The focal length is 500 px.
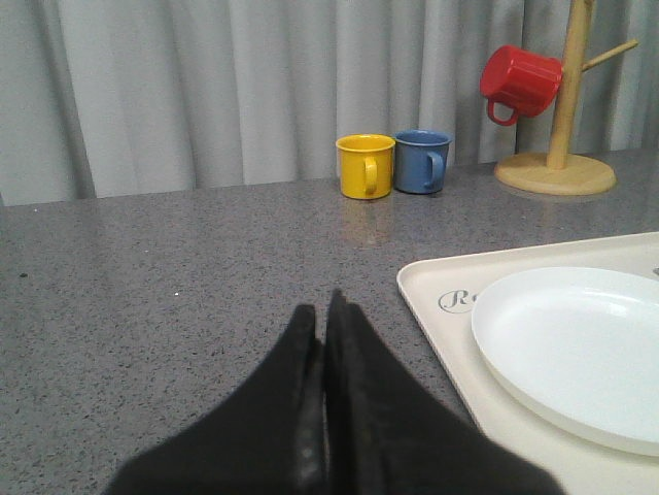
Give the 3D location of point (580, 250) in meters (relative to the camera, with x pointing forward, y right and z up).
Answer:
(0.496, 0.244, -0.025)

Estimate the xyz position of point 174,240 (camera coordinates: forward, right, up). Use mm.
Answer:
(560, -173, -18)

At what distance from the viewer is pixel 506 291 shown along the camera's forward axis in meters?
0.410

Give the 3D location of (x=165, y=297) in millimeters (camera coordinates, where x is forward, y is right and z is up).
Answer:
(450, -147, -65)

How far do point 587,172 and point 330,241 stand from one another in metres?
0.380

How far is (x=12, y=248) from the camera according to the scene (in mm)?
557

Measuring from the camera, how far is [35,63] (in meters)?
0.618

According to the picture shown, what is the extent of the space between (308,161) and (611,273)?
0.434 m

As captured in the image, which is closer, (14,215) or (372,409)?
(372,409)

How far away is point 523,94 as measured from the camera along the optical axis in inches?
24.05

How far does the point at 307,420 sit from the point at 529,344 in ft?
1.081

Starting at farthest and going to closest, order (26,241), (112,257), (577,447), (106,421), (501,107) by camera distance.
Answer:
(501,107)
(26,241)
(112,257)
(106,421)
(577,447)

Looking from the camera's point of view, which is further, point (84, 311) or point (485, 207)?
point (485, 207)

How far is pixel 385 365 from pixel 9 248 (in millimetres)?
592

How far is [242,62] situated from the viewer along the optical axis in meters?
0.652

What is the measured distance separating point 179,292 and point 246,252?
0.091 meters

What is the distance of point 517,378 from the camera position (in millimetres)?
337

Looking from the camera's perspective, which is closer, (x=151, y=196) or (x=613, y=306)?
(x=613, y=306)

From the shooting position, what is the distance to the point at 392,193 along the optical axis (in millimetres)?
673

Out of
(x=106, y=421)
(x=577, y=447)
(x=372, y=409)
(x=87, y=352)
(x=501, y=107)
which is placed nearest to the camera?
(x=372, y=409)

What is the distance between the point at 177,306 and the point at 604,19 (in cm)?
70.4

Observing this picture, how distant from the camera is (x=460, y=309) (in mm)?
415

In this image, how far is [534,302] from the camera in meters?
0.413
